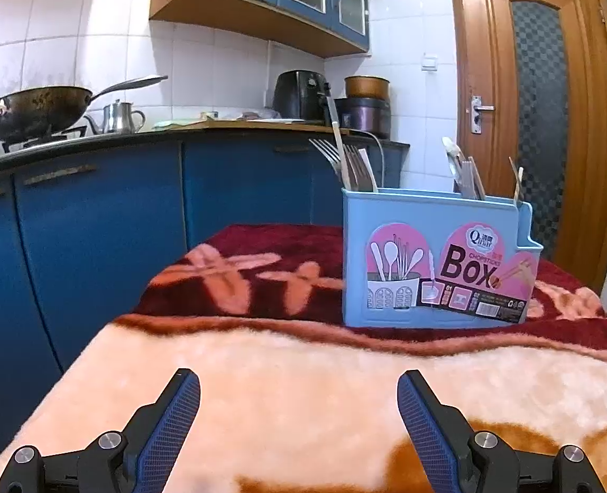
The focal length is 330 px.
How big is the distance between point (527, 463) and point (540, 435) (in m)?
0.120

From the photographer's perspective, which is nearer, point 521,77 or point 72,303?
point 72,303

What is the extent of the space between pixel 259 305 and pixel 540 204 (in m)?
1.439

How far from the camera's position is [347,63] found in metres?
1.649

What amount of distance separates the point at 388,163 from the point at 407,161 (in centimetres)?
18.8

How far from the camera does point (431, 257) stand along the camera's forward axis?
0.240 meters

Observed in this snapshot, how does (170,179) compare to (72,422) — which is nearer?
(72,422)

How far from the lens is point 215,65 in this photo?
47.41 inches

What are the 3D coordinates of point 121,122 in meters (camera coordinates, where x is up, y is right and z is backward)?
(0.420, -0.582, -0.893)

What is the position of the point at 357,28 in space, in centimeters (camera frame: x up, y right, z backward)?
(114.5, 27.3, -140.8)

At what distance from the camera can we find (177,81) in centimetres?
109.5

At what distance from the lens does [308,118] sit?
1.257 meters

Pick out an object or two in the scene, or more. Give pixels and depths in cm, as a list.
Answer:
- blue box (435, 263): 24.2 cm
- blanket-covered tabletop (309, 401): 17.4 cm

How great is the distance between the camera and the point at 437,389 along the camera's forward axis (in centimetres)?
17.9

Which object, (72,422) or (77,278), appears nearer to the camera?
(72,422)

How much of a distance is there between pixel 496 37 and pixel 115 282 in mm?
1700

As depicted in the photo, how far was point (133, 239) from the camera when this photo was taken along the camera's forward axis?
2.048 ft

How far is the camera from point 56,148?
444mm
